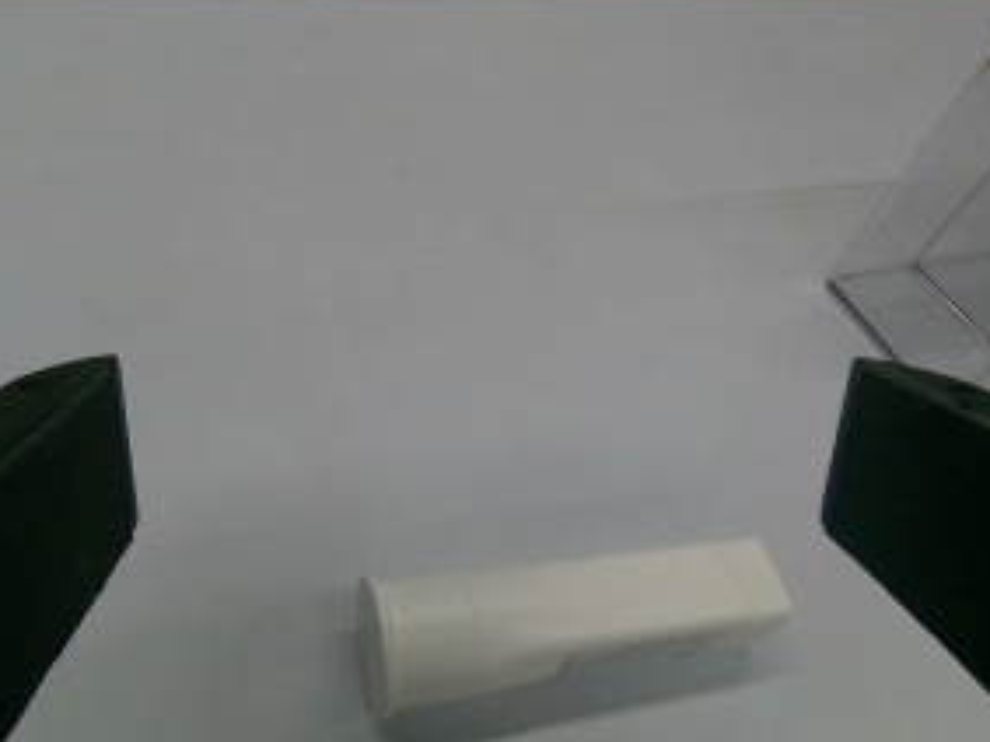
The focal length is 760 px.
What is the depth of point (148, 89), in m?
0.280
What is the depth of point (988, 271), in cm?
21.2
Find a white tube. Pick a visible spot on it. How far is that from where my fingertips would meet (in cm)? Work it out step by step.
Where the fingertips would meet: at (498, 395), depth ≈ 11.2 cm
White tube: at (463, 635), depth ≈ 14.3 cm
Ahead = object depth − fingertip depth = 14.3 − 11.2 = 3.1 cm
Right of the fingertips ≈ -0.4 cm
Down from the fingertips ≈ 4.6 cm
Distance = √(ahead² + right² + down²) = √(3.1² + (-0.4)² + 4.6²) = 5.6 cm
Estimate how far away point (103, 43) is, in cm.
29.5
